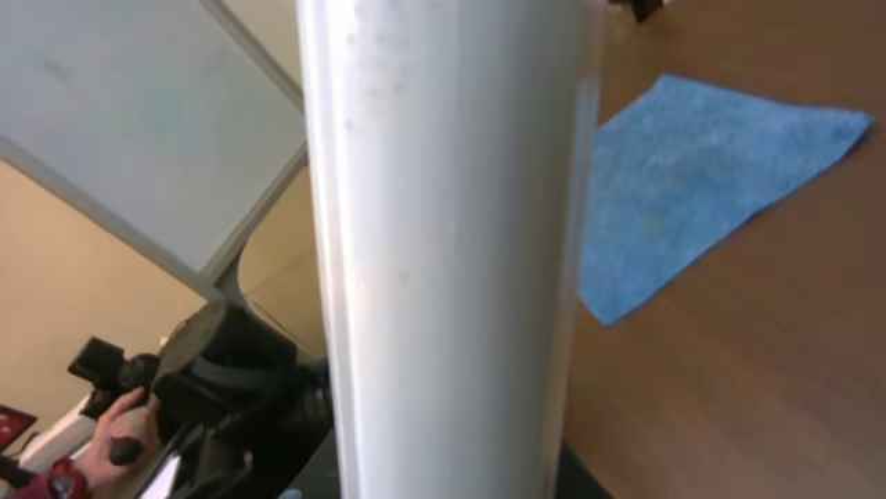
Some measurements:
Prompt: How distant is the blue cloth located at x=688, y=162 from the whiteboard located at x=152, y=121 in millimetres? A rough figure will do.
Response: 1398mm

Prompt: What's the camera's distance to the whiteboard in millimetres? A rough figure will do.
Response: 1308mm

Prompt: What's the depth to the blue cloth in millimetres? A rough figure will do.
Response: 521mm

